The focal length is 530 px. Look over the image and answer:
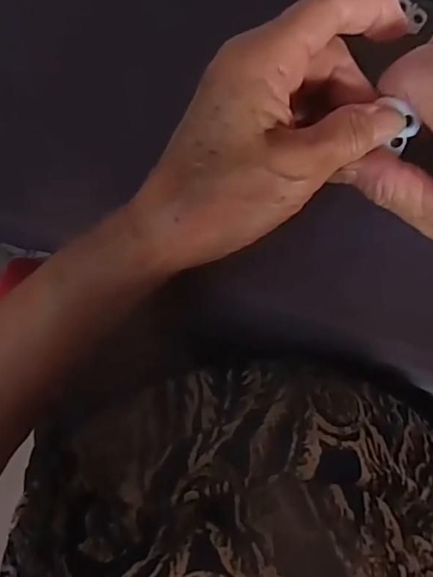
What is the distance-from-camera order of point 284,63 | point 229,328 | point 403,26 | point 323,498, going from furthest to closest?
point 229,328, point 323,498, point 403,26, point 284,63

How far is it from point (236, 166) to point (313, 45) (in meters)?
0.058

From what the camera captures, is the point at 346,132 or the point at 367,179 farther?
the point at 367,179

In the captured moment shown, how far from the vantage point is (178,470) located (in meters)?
0.280

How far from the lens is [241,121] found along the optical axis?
0.197m

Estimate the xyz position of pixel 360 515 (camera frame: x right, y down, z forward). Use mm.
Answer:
(69, 109, 253)

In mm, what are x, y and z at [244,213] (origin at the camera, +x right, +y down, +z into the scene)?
(10, -28, 201)

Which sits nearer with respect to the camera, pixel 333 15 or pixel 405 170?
pixel 333 15

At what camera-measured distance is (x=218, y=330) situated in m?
0.323

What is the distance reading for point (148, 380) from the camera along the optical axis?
1.093 feet

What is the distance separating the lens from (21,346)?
0.754 feet

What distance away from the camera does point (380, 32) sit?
0.734ft

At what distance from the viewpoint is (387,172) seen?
227 millimetres

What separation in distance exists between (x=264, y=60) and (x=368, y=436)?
0.201m

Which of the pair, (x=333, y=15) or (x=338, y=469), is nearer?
(x=333, y=15)

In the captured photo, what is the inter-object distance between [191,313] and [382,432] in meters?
0.128

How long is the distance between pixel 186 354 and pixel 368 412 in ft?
0.371

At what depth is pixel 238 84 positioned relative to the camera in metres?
0.194

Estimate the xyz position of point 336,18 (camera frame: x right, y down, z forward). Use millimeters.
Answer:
(46, -104, 207)

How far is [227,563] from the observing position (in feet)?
0.723

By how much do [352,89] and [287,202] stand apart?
67 mm

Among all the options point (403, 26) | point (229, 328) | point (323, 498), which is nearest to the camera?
point (403, 26)

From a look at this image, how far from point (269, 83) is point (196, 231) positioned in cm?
6.1
